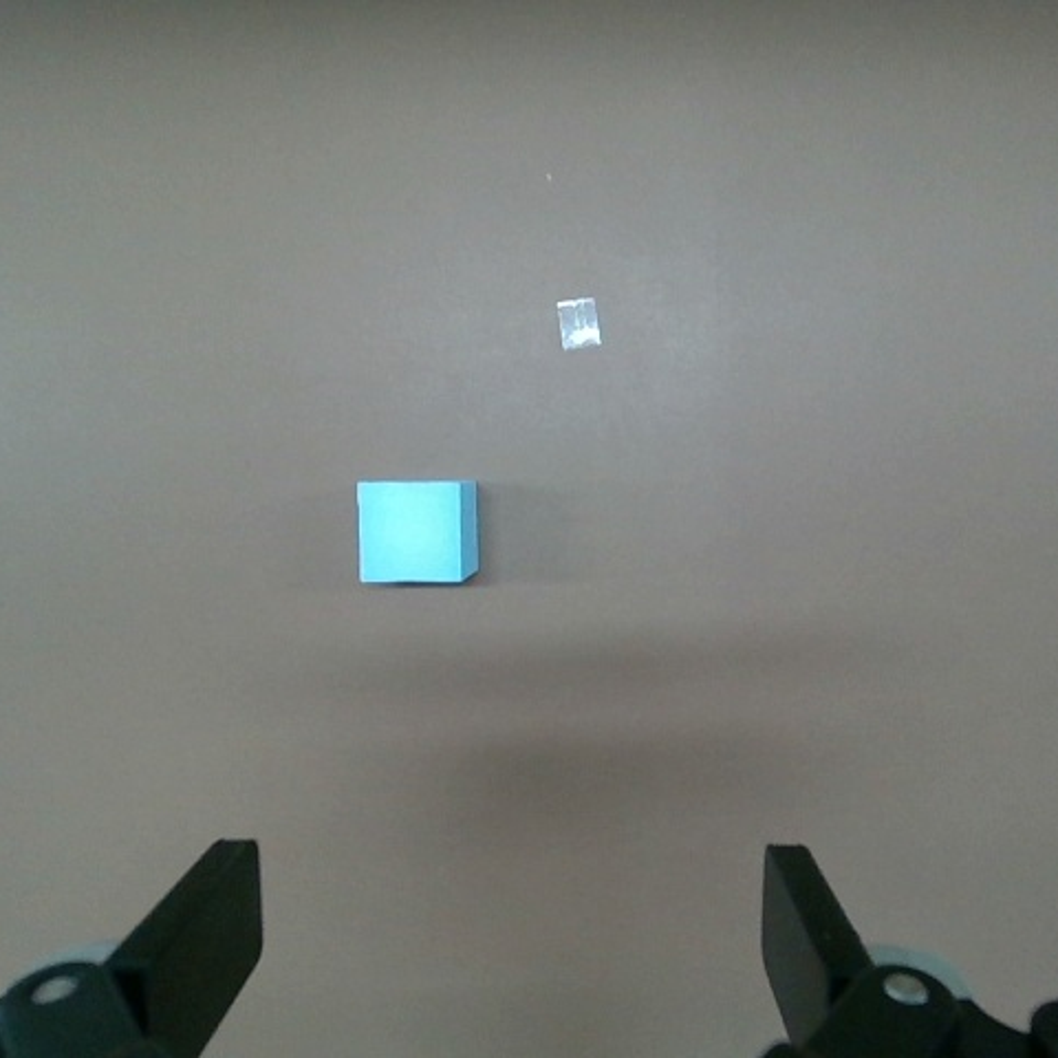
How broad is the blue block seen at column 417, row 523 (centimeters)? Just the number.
6.8
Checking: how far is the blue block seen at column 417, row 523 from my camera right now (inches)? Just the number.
19.5
